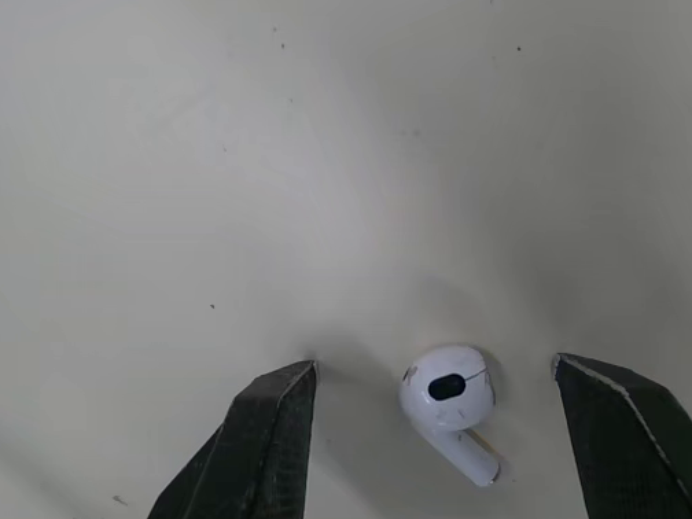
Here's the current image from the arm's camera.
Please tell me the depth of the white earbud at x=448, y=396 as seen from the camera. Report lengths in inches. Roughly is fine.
Approximately 4 in.
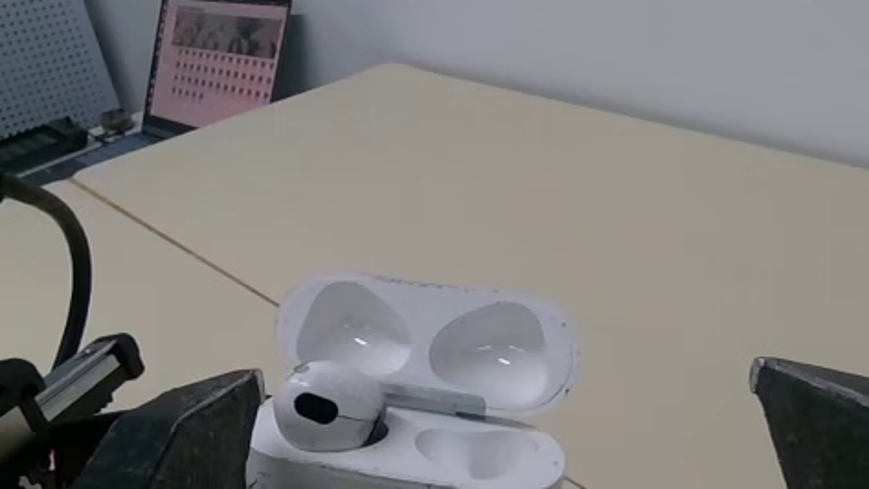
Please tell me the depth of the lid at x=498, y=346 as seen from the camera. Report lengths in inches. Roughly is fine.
Approximately 5 in.
